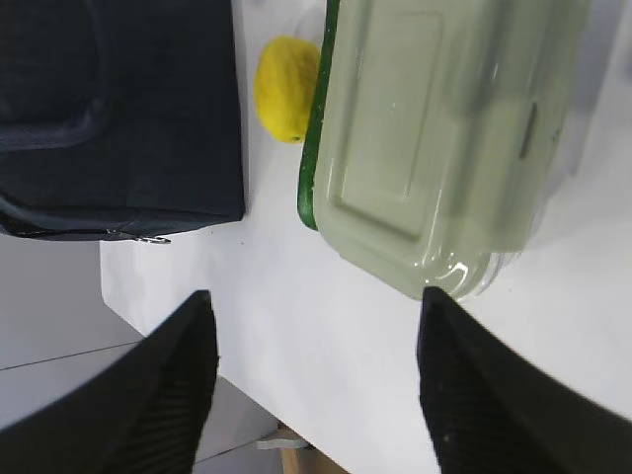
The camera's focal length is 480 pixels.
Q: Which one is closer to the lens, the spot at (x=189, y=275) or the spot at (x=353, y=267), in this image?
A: spot at (x=353, y=267)
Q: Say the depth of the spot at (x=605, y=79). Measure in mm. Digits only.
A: 184
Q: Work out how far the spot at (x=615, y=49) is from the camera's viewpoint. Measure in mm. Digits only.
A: 181
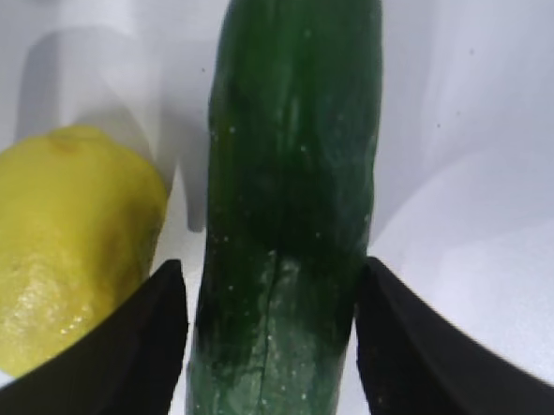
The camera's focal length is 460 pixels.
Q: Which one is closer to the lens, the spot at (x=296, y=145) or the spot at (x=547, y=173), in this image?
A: spot at (x=296, y=145)
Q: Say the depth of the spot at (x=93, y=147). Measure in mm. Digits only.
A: 114
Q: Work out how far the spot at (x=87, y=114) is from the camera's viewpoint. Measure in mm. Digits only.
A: 134
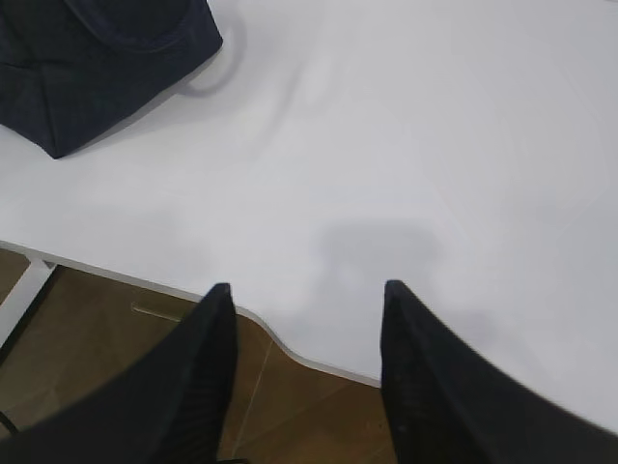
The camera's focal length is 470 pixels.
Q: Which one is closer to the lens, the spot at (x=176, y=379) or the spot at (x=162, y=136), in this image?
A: spot at (x=176, y=379)
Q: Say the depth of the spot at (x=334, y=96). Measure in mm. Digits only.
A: 519
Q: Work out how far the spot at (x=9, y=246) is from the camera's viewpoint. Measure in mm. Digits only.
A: 409
